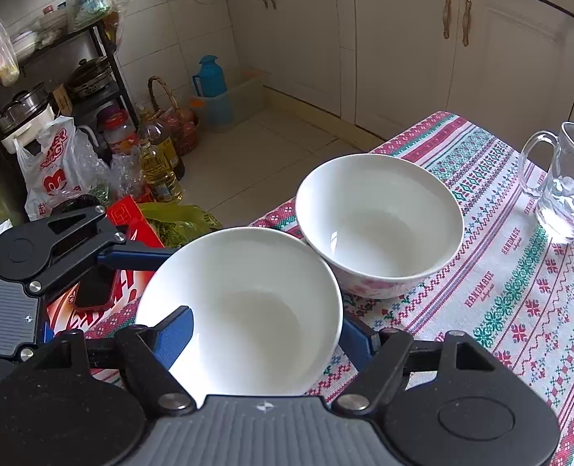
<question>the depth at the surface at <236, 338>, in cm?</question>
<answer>Approx. 15.5 cm.</answer>
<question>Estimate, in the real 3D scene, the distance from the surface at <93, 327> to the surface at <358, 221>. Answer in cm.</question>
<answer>Approx. 23.4 cm.</answer>
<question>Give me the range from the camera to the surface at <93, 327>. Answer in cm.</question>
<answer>Approx. 20.3 cm.</answer>
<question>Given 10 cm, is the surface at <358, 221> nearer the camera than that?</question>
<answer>No.</answer>
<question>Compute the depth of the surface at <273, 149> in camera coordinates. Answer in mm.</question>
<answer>Approx. 1297 mm.</answer>
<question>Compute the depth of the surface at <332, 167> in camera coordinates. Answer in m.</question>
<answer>Approx. 0.218 m.</answer>
